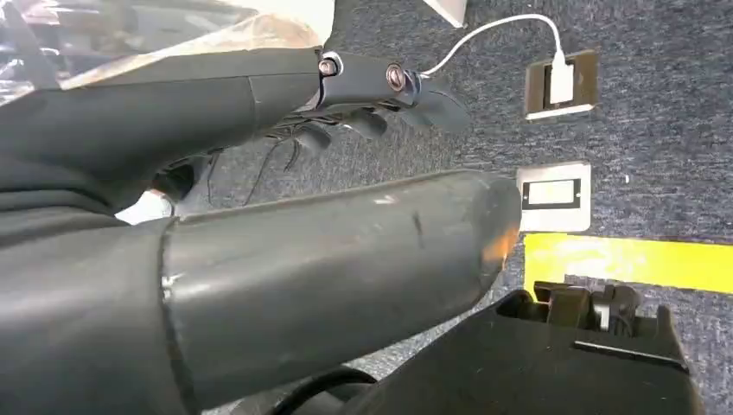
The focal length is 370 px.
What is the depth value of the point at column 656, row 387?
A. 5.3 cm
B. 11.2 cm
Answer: B. 11.2 cm
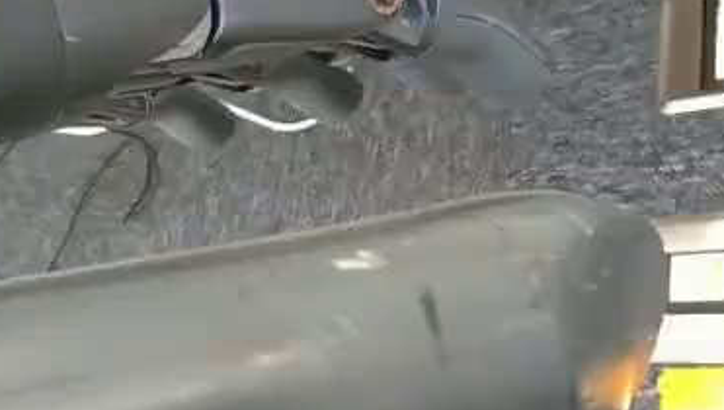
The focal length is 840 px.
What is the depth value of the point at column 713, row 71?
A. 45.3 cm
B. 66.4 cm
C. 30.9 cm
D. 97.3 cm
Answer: B. 66.4 cm
